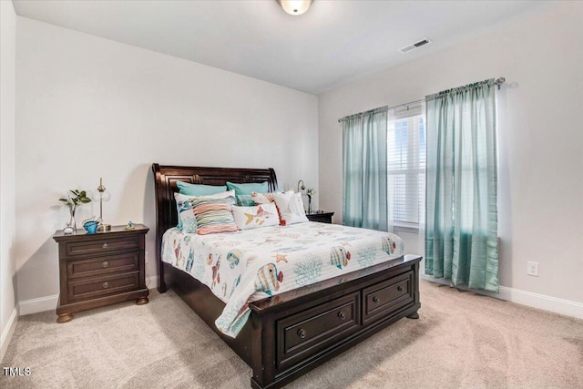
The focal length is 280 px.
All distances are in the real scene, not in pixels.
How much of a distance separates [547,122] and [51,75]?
185 inches

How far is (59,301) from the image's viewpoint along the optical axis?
2.44m

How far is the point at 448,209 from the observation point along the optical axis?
3135 mm

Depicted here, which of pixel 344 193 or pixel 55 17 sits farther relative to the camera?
pixel 344 193

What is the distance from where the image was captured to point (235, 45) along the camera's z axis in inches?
124

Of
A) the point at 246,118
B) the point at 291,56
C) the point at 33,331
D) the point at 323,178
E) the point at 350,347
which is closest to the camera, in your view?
the point at 350,347

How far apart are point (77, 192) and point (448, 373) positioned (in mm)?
3436

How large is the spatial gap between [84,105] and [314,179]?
3.28 meters

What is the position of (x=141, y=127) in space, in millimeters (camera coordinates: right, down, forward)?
(-1713, -771, 3236)

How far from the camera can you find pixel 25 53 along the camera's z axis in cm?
263

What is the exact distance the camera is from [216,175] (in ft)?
11.8

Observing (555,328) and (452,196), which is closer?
(555,328)

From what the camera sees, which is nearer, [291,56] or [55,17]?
[55,17]

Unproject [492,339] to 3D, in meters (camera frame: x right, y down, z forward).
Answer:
(1.48, 1.07, 2.08)

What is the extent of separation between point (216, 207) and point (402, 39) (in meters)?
2.64

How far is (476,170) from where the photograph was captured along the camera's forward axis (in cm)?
293

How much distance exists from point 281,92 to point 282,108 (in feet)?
0.85

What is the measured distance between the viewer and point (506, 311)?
8.43 feet

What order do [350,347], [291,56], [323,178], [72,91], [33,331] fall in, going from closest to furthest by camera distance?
[350,347]
[33,331]
[72,91]
[291,56]
[323,178]

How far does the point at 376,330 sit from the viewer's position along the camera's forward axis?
6.91 feet

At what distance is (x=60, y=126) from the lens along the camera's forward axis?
2781mm

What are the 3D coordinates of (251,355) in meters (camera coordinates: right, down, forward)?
(-0.23, 0.93, 1.63)

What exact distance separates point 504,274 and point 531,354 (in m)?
1.12
